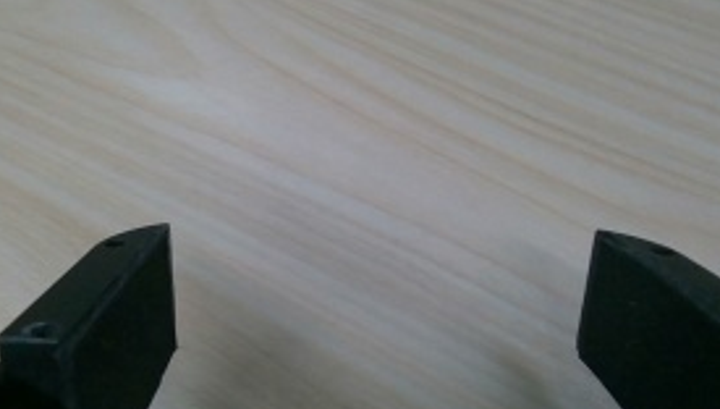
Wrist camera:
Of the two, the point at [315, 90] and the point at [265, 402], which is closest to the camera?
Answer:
point at [265, 402]
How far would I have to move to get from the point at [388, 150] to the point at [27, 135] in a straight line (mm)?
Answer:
91
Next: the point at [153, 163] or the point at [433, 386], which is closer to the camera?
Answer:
point at [433, 386]
